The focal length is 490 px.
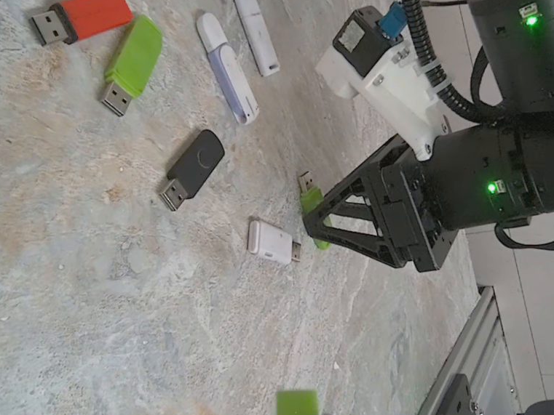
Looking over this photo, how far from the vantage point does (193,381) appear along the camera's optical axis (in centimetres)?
25.6

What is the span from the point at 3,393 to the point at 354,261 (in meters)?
0.27

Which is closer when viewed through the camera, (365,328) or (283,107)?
(283,107)

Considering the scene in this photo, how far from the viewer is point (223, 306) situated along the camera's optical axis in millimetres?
280

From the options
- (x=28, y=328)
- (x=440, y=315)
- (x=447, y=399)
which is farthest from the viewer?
(x=440, y=315)

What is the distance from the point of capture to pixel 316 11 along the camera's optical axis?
409 millimetres

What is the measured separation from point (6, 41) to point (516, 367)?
0.77 meters

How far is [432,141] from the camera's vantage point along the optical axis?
30.2 centimetres

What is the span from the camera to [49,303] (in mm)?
203

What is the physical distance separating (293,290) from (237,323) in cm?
5.8

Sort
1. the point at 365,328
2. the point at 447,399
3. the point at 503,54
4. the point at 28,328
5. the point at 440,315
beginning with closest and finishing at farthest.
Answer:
the point at 28,328
the point at 503,54
the point at 365,328
the point at 447,399
the point at 440,315

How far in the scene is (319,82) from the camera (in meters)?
0.40

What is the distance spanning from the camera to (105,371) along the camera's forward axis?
0.22 m

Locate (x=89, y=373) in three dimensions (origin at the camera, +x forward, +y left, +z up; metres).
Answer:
(0.213, 0.077, -0.064)

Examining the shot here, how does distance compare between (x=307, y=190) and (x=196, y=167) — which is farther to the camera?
(x=307, y=190)

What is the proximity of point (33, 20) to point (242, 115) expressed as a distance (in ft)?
0.42

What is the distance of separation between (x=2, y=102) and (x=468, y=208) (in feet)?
0.81

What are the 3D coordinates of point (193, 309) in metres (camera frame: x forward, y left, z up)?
(0.262, 0.043, -0.049)

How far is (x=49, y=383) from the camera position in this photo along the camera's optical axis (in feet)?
0.66

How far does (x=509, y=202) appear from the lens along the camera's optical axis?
275 mm

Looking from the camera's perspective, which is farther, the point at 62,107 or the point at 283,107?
the point at 283,107

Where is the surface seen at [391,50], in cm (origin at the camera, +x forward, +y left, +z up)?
(29.0, -7.0, 9.1)

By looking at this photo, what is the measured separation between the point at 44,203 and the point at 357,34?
197 millimetres
